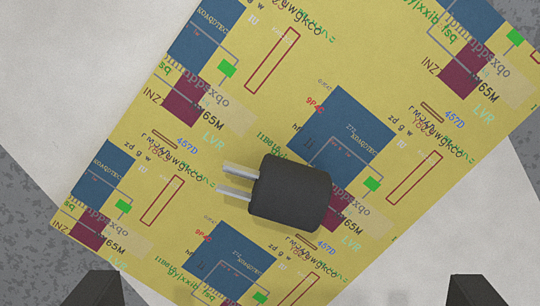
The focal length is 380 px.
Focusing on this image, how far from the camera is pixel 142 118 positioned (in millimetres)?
196

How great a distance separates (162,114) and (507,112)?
172 millimetres

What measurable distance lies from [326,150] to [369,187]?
32 millimetres

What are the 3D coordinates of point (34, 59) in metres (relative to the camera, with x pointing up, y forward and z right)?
(0.048, 0.197, -0.121)

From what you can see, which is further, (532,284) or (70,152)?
(532,284)

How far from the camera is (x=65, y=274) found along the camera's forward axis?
242 millimetres

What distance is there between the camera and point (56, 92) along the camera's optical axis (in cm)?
20.3

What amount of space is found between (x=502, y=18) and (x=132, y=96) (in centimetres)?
18.4

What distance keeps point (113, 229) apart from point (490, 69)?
21.5 centimetres

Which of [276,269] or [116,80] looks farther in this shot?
[276,269]

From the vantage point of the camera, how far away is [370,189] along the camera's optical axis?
20.6 cm

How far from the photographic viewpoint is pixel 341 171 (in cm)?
20.3

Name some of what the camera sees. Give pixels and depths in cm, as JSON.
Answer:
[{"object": "plug", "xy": [283, 191], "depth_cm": 17.7}, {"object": "book", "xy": [310, 105], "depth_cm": 19.2}]

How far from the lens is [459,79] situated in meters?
0.19

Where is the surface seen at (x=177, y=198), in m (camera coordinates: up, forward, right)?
(-0.025, 0.211, -0.051)

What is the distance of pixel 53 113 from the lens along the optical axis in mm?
207

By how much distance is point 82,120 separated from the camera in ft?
0.68
